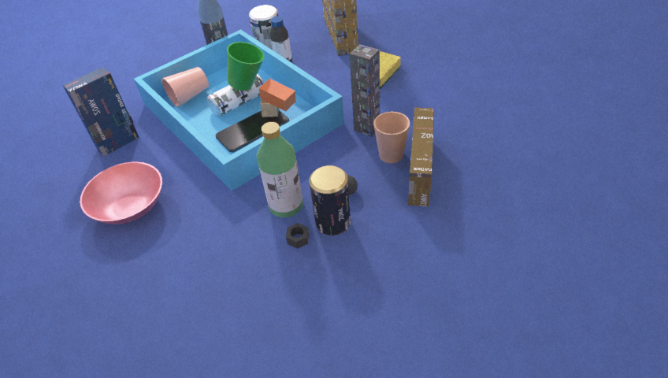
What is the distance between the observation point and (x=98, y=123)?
43.73 inches

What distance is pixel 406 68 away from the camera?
4.297 ft

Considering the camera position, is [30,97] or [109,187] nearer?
[109,187]

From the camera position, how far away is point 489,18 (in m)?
1.442

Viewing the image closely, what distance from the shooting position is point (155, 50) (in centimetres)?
145.3

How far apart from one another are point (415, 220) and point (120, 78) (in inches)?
34.62

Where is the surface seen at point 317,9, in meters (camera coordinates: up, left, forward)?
(0.526, 0.047, 1.543)

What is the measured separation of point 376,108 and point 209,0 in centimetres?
51.0

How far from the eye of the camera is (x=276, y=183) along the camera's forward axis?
933mm

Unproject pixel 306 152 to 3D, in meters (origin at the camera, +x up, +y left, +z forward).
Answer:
(0.078, 0.058, 1.124)

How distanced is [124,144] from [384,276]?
67.3 cm

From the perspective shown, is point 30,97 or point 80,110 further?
point 30,97

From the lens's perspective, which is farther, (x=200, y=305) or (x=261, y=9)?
(x=261, y=9)

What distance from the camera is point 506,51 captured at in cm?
132.8

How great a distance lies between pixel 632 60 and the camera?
126.6cm

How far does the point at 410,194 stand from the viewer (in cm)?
97.7

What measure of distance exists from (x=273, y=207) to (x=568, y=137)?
0.629 meters

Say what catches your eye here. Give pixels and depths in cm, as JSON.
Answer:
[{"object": "nut", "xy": [298, 240], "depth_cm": 93.6}, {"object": "box", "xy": [421, 157], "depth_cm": 96.1}, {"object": "block", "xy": [277, 94], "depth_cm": 113.7}, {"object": "can", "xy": [232, 98], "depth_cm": 120.3}]
